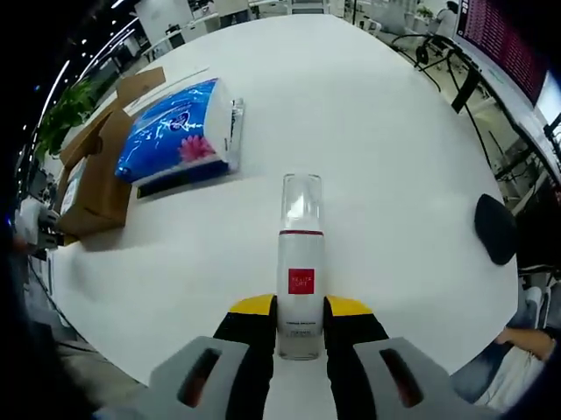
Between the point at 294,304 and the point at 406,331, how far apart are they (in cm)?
11.0

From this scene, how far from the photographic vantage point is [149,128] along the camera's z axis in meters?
0.128

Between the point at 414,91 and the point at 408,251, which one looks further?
the point at 414,91

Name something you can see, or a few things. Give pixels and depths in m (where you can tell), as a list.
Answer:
- blue tissue pack (180, 131): 0.124 m
- white table (386, 175): 0.159 m
- box (91, 184)
- clear cap (301, 203)

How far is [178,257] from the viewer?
14.8 centimetres

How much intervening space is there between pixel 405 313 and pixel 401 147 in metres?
0.167

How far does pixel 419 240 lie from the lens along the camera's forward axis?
5.39 inches

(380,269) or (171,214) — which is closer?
(380,269)

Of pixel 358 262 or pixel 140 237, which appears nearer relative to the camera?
pixel 358 262

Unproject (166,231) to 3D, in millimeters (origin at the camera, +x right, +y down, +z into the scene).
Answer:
(-134, 18, 158)

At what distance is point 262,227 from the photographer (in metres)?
0.152

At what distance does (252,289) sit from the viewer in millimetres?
136

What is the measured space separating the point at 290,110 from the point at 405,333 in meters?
0.260

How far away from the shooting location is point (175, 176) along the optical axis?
166 millimetres

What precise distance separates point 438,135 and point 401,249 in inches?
6.82

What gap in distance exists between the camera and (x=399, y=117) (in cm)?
18.5

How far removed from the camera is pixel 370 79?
0.216 m

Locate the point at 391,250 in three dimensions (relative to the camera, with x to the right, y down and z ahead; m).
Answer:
(0.080, 0.031, 0.137)
